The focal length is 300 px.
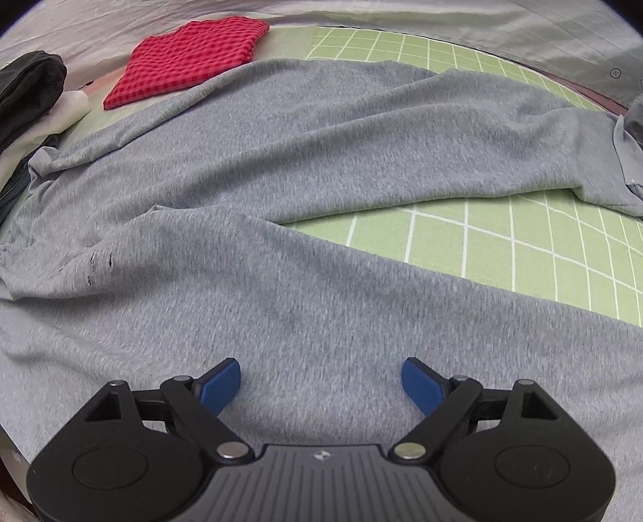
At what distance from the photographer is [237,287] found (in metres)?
0.176

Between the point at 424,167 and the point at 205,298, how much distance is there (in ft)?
0.609

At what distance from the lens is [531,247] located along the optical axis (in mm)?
183

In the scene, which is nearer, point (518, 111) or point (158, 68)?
point (518, 111)

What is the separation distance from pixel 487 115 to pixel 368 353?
0.800 feet

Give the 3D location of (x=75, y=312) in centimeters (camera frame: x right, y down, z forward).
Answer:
(-19.7, 1.2, 18.3)

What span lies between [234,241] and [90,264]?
11.6 cm

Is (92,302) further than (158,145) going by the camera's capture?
No

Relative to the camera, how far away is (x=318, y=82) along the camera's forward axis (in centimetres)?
26.7

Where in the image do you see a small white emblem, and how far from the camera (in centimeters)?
(322,455), 6.1 centimeters

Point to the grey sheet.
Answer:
(521,24)

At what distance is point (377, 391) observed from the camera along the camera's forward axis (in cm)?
15.3

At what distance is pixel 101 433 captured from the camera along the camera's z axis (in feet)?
0.188

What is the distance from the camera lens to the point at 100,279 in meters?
0.174

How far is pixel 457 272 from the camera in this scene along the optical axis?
0.594ft

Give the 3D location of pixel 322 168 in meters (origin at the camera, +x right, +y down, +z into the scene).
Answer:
(0.001, -0.098, 0.217)

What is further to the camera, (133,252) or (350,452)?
(133,252)

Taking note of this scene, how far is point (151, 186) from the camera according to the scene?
8.44 inches

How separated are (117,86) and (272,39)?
247mm
